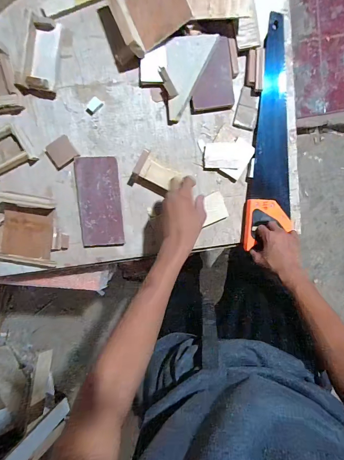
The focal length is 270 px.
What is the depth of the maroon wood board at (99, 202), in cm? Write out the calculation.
Edges: (94, 156), (104, 246)
Actual span ≈ 20.1 cm
Span in the image = √((104 - 94)² + (246 - 156)²) = 91 px
Depth = focal length · actual span / span in the image = 270 · 20.1 / 91 = 59.6 cm
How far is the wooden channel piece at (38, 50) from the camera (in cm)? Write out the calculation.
Edges: (40, 13), (32, 95)
Actual span ≈ 16.2 cm
Span in the image = √((40 - 32)² + (95 - 13)²) = 82 px
Depth = focal length · actual span / span in the image = 270 · 16.2 / 82 = 53.3 cm
